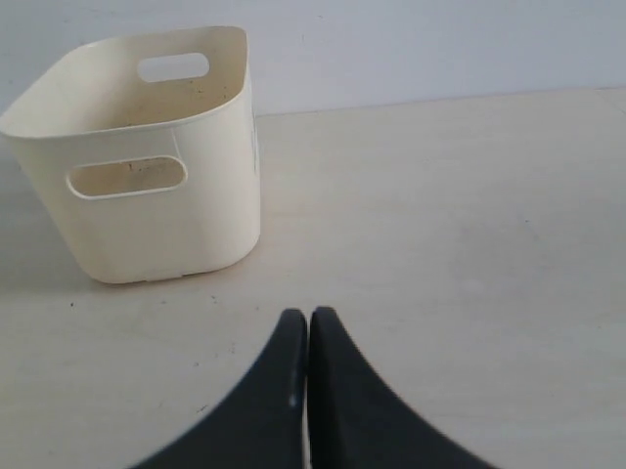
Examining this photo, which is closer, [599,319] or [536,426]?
[536,426]

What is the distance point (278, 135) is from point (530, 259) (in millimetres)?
342

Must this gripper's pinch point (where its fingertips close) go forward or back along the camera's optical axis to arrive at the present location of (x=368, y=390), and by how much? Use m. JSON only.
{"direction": "back", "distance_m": 0.040}

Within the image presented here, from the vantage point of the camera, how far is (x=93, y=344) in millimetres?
356

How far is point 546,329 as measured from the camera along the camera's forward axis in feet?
1.08

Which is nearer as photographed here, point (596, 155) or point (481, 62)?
point (596, 155)

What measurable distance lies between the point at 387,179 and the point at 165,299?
0.25 m

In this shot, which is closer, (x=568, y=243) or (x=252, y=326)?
(x=252, y=326)

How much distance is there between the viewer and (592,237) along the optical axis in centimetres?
40.2

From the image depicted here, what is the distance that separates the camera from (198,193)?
35.4cm

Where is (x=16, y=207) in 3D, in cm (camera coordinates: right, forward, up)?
(-31.5, 52.1, 0.7)

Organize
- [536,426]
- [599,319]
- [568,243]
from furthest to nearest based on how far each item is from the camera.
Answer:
[568,243], [599,319], [536,426]

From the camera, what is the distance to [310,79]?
0.64 meters

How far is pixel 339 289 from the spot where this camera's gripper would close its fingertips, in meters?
0.26

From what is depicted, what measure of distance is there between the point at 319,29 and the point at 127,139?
1.178 ft

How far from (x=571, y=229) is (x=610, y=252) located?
36 mm

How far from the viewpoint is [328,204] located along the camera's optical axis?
0.47 m

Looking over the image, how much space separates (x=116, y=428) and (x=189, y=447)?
0.28m

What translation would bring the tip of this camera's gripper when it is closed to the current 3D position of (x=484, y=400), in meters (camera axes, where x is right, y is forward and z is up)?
(0.105, 0.172, -0.080)

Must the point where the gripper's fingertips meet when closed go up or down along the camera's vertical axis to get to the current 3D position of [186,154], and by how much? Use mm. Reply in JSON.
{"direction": "up", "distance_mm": 73}

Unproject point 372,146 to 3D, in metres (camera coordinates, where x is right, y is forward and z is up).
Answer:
(0.072, 0.567, 0.080)

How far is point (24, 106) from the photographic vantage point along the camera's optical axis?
37.7cm

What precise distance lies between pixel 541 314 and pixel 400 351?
105 mm

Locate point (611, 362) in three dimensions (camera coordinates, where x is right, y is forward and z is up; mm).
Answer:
(189, 306, -93)

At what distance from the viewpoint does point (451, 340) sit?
330 millimetres

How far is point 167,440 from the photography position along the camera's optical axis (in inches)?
11.40

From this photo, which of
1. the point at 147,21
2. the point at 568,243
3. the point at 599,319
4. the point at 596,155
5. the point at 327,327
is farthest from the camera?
the point at 147,21
